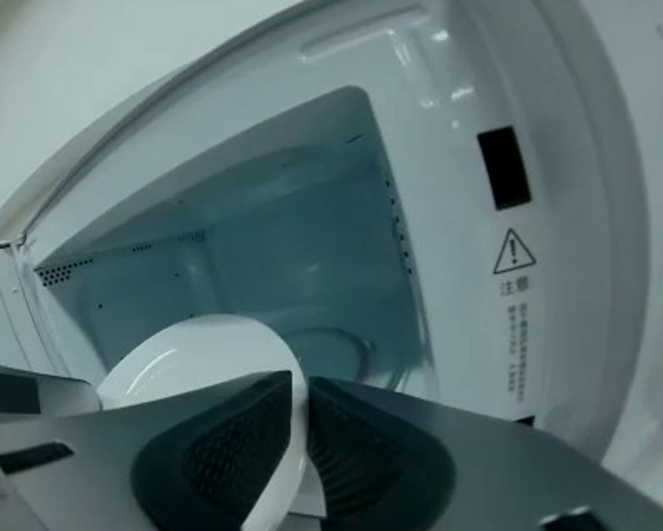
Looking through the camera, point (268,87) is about 7 centimeters away.
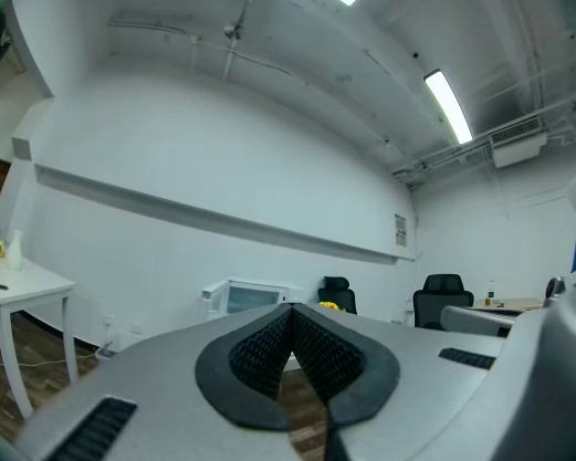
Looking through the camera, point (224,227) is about 148 centimeters away.
